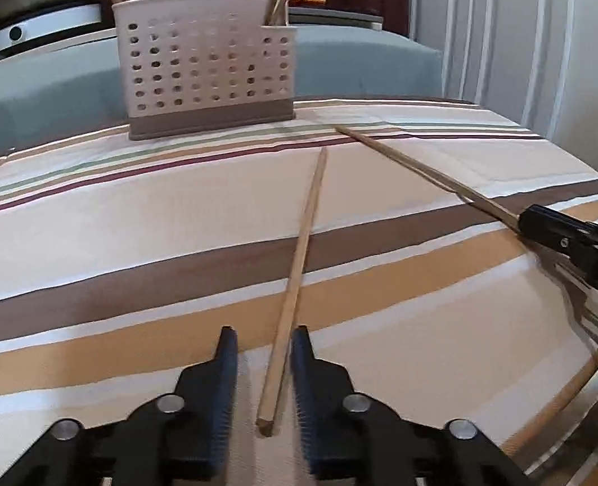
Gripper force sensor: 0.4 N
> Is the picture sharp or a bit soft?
A bit soft
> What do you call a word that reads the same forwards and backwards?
A palindrome
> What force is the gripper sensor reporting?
The gripper force sensor reports 0.4 N.
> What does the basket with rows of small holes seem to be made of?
Plastic
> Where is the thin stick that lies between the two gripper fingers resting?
It is resting on the striped cloth.
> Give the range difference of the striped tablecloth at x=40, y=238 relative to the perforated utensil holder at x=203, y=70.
approximately -12.3 cm
